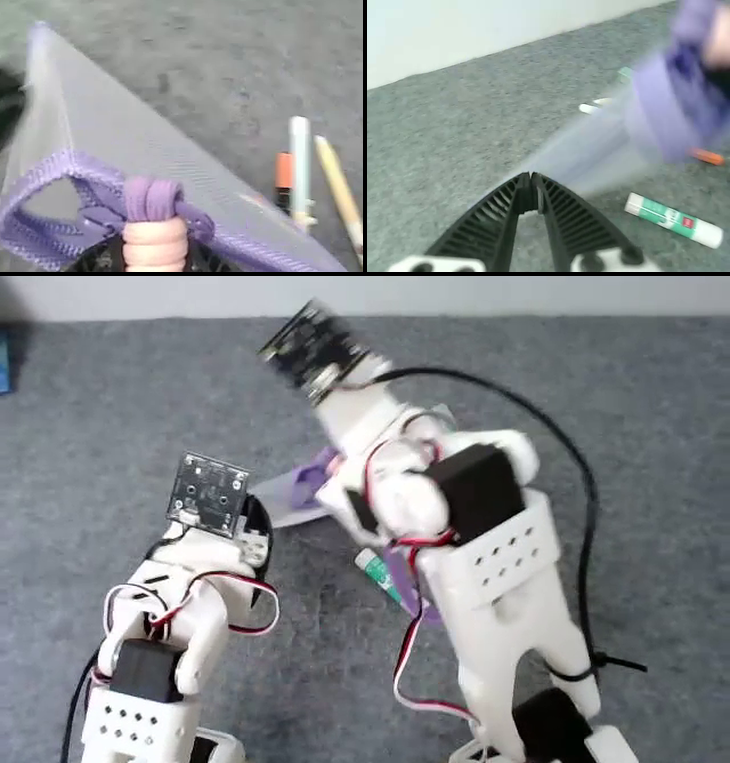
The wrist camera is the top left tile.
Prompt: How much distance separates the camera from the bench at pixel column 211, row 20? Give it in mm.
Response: about 362 mm

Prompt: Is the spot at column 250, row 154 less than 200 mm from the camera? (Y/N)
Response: N

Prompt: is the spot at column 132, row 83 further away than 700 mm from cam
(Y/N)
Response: N

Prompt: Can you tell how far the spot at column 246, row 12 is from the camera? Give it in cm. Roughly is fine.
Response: about 37 cm

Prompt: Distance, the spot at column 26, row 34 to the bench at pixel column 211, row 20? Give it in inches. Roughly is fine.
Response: about 5 in

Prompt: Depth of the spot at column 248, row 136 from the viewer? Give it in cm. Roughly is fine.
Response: about 35 cm

